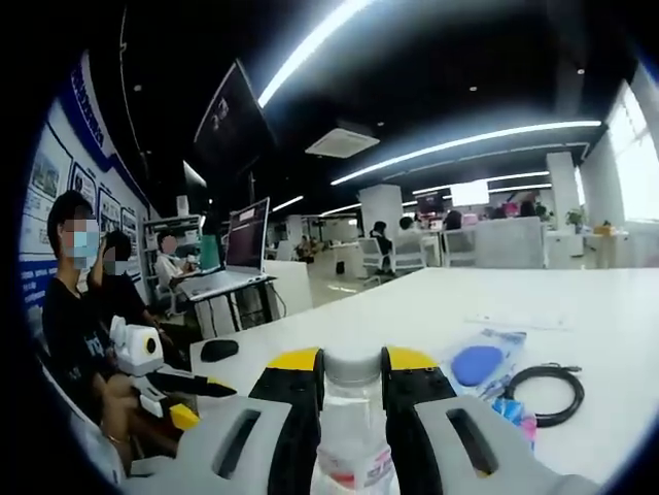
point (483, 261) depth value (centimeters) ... 118.0
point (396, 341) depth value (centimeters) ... 51.8
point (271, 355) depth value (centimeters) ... 47.6
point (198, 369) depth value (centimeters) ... 36.0
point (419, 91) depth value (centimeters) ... 198.6
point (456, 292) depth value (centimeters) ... 88.9
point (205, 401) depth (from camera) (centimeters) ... 26.0
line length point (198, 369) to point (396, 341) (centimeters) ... 50.3
